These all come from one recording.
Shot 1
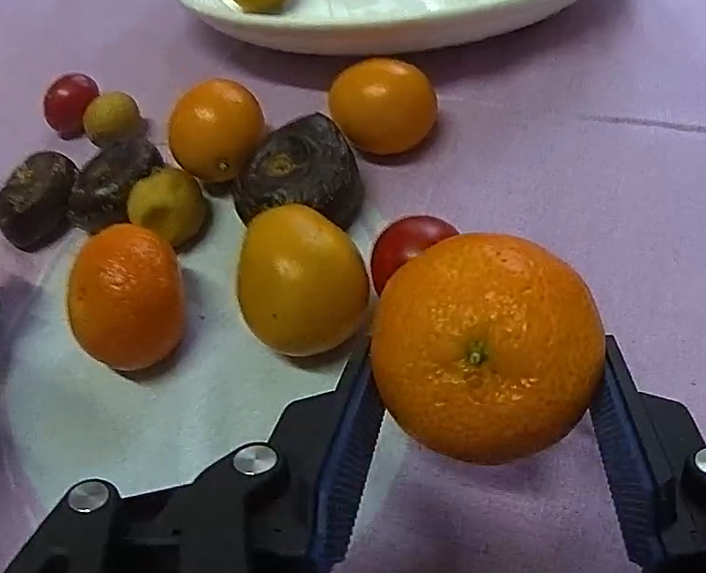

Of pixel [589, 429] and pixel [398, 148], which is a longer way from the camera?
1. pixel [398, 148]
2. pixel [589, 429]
1

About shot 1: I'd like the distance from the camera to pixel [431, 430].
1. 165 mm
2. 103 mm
2

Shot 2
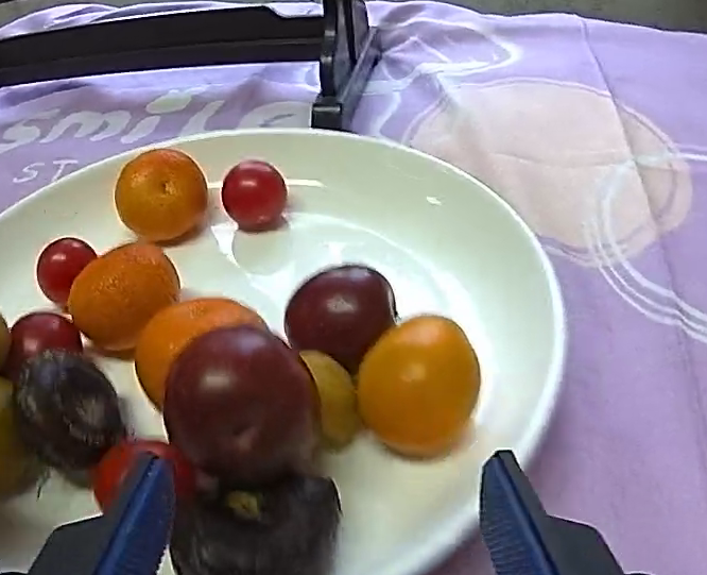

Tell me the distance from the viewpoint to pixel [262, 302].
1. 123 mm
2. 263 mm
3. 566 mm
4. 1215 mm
2

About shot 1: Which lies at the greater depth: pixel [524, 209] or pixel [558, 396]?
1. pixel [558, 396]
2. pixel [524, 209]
2

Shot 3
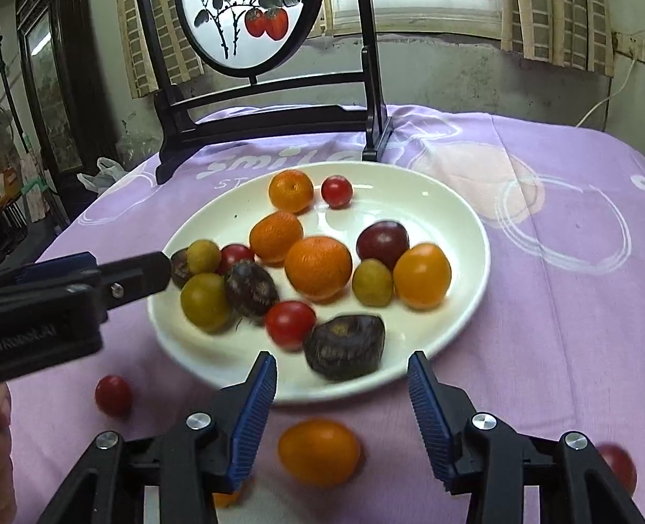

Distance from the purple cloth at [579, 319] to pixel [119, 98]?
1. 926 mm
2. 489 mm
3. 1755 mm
3

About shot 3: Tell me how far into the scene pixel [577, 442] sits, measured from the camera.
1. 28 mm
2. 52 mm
2

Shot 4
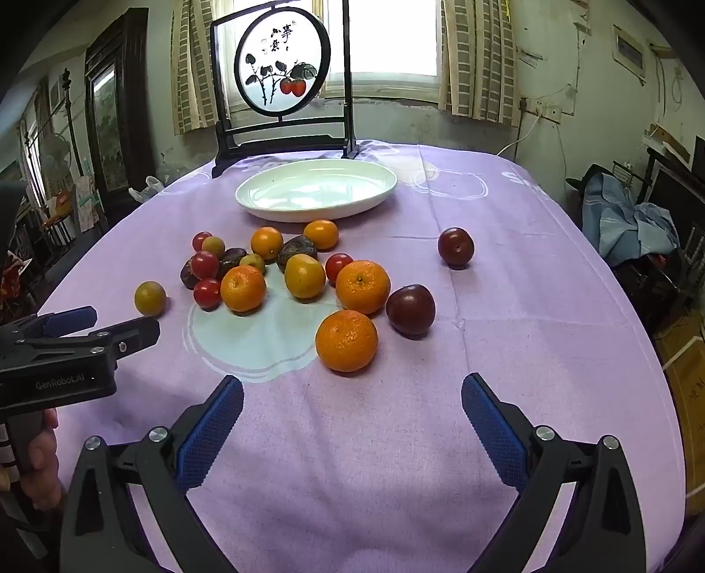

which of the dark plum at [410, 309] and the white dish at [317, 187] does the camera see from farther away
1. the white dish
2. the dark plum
1

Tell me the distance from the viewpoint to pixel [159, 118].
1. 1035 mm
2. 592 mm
1

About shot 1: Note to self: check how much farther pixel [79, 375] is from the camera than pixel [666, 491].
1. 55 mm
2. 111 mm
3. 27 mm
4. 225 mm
2

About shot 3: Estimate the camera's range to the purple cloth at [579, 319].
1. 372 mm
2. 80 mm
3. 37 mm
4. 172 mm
4

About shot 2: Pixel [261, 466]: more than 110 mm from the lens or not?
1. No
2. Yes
2

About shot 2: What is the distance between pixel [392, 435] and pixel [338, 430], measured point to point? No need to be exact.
16 mm

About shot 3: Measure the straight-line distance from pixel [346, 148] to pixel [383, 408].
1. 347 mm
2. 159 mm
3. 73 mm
1

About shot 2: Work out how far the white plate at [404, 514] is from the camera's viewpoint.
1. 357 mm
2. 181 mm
2

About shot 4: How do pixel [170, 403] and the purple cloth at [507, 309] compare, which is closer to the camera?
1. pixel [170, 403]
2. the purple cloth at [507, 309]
1

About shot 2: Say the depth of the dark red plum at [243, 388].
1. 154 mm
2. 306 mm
1

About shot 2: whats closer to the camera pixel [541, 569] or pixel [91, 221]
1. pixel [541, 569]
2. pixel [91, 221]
1

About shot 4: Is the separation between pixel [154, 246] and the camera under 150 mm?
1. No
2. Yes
1

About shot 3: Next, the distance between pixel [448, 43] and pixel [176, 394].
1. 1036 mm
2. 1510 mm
1

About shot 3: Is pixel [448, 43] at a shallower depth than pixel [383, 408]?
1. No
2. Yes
1

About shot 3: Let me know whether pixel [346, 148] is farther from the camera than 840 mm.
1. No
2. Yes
1

